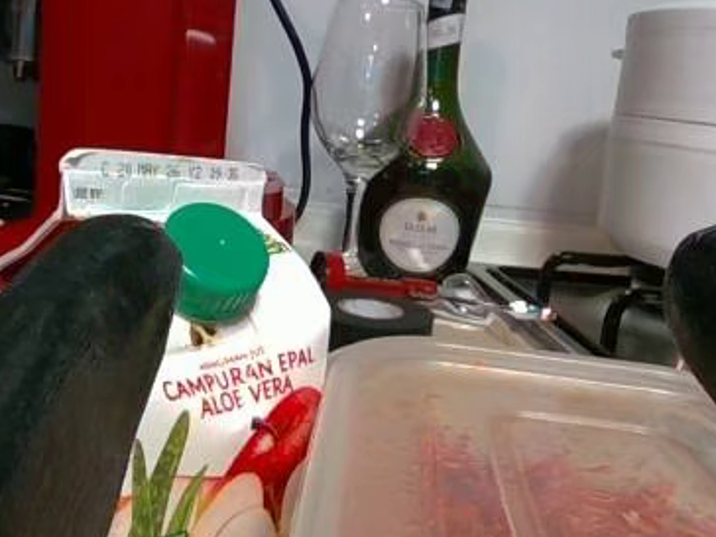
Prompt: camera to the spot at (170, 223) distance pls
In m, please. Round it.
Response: 0.19 metres

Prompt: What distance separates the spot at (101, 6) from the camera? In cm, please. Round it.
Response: 41 centimetres

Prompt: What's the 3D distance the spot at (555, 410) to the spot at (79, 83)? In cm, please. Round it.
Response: 31 centimetres

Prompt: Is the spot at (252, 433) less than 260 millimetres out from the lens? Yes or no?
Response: yes

